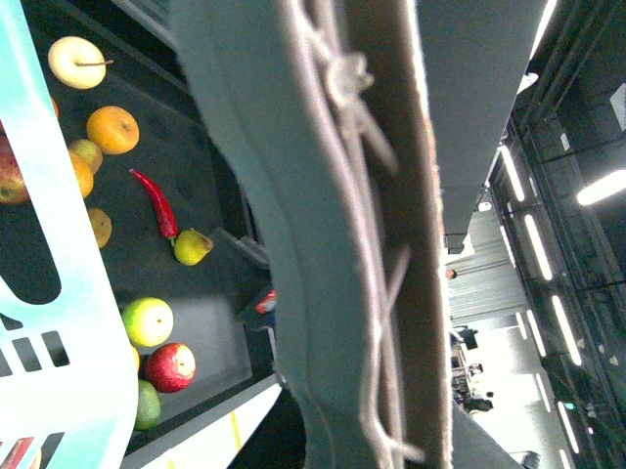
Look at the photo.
- pixel 97,115 range from camera: 62.8 centimetres.
- d(pixel 183,366, pixel 201,407): 11.3 centimetres.
- spatial distance pixel 238,352 to pixel 145,296: 29.1 centimetres.
- deeper object, pixel 238,352 vs pixel 201,407: Pixel 238,352.
- pixel 202,423 camera depth: 64.4 centimetres.
- measured depth of pixel 123,106: 74.8 centimetres.
- pixel 145,296 distance to camera: 67.5 centimetres.
- sensor-to-pixel 183,366 distance: 62.8 centimetres.
